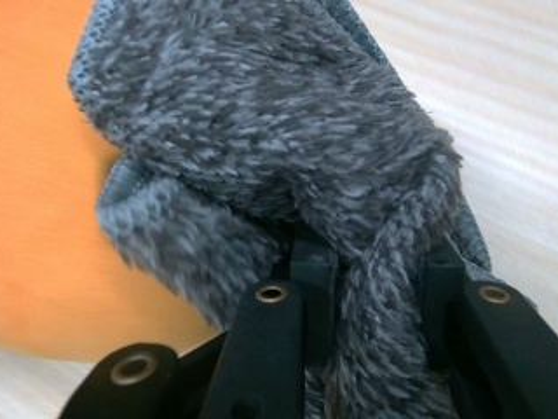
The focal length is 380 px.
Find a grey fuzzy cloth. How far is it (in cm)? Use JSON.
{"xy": [283, 149], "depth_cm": 8.0}
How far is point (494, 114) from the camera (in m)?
0.177
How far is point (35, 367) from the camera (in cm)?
16.0
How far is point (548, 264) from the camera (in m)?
0.157
